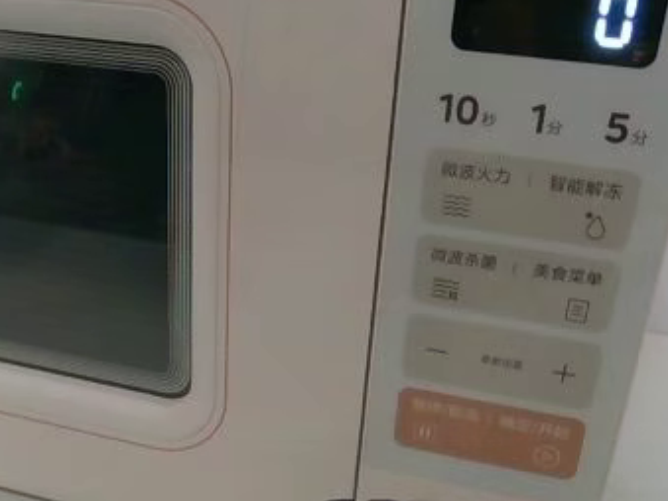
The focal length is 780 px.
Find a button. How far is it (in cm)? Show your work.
Location: (562, 202)
Opposite edges: (424, 182), (632, 212)
Size in pixels = √((632 − 424)² + (212 − 182)²) = 210 px
True size ≈ 5.8 cm
Depth = focal length × true size / size in pixels = 780 × 5.8 / 210 = 21.5 cm
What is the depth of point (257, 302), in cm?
25.2
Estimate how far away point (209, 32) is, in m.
0.225
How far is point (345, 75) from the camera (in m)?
0.218
